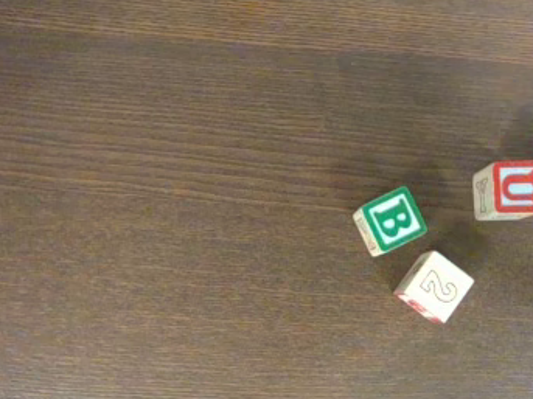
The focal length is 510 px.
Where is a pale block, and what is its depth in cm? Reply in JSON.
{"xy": [432, 291], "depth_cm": 28.8}
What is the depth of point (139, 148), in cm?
32.1
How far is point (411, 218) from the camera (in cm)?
29.0
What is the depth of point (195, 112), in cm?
32.4
